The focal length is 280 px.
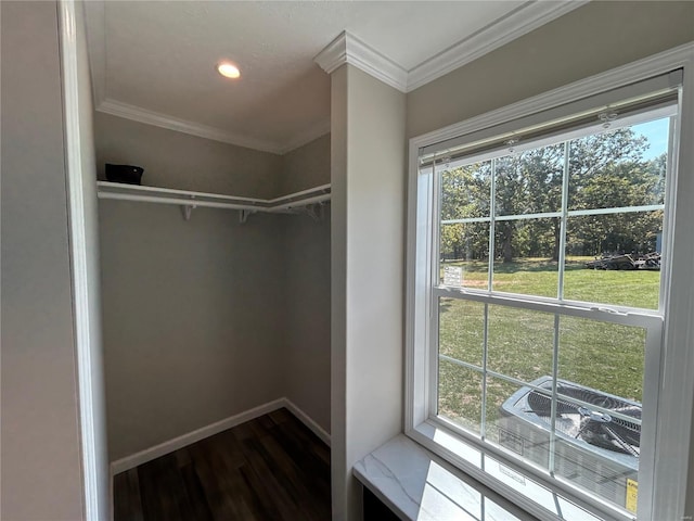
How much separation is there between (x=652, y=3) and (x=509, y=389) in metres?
1.46

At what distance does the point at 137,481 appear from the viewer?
1.76 metres

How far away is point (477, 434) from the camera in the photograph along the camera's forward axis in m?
1.39

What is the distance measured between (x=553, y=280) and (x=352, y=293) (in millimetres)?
843

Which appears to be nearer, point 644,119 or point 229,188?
point 644,119

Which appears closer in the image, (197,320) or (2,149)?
(2,149)

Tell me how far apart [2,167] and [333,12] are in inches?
43.5

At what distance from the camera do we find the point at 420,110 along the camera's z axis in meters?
1.44

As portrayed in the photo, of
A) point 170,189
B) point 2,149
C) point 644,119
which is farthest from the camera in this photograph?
point 170,189

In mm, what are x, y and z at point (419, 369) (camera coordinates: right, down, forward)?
(401, 606, 1529)

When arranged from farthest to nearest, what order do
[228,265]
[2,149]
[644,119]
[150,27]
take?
[228,265]
[150,27]
[644,119]
[2,149]

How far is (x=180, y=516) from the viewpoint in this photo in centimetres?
156

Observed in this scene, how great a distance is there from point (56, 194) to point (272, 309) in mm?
2012

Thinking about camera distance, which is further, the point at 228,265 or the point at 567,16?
the point at 228,265

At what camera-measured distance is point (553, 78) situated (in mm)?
1029

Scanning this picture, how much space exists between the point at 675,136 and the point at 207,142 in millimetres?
2488

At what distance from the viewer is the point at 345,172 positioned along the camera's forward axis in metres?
1.25

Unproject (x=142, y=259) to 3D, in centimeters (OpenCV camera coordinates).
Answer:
(-137, 0, 185)

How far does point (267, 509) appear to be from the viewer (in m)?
1.60

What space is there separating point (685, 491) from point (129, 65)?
8.80 ft

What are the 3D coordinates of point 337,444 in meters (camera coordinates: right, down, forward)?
(-0.05, 0.90, 1.35)

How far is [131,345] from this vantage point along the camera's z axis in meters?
1.83

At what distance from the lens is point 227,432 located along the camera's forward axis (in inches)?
86.9
